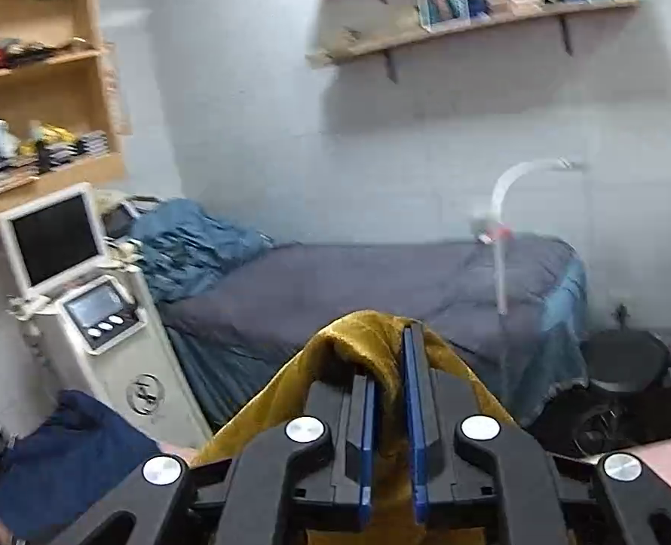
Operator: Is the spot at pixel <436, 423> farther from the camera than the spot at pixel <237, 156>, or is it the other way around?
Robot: spot at pixel <237, 156>
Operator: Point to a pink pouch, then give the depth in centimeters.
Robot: Not visible.
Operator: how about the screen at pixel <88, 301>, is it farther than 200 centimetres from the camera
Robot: Nope.
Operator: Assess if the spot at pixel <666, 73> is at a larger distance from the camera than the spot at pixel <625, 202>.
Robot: Nope.
